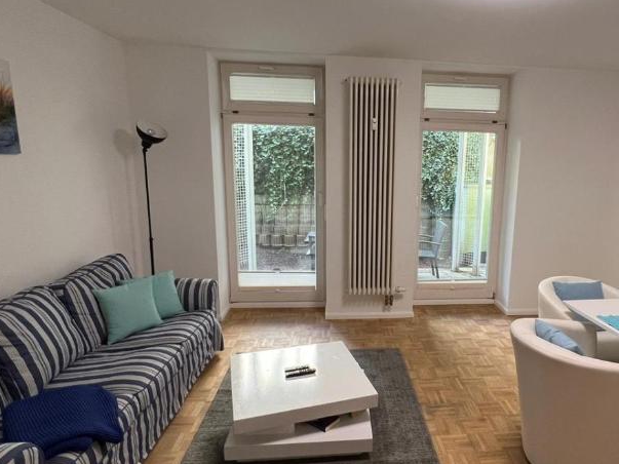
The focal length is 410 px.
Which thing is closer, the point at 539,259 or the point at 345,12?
the point at 345,12

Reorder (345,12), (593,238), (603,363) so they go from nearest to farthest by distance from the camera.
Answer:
(603,363) → (345,12) → (593,238)

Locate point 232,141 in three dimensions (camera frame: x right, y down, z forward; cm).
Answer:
(-70, -91, 436)

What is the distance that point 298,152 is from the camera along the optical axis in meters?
4.32

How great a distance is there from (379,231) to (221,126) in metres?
1.87

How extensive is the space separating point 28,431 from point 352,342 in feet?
7.63

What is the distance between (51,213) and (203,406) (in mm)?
1601

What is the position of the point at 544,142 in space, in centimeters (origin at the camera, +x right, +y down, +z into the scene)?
(239, -91, 376)

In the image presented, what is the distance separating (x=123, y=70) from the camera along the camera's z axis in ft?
13.1

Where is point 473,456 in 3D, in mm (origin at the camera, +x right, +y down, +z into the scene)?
(910, 1229, 2084)

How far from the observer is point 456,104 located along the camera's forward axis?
4.07m

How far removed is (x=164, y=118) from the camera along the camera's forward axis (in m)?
4.07

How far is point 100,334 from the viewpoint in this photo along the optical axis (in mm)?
2900

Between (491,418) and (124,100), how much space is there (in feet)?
12.8

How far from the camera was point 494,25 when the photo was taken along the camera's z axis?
2.57 meters

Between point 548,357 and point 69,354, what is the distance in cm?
254

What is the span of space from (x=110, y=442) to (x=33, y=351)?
71 cm

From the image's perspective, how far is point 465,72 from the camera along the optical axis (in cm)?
398

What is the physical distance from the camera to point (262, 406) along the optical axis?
221cm

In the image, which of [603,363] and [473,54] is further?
[473,54]

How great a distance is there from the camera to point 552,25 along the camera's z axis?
2454 millimetres

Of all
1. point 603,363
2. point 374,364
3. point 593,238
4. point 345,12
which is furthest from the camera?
point 593,238

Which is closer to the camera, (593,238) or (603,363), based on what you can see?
(603,363)
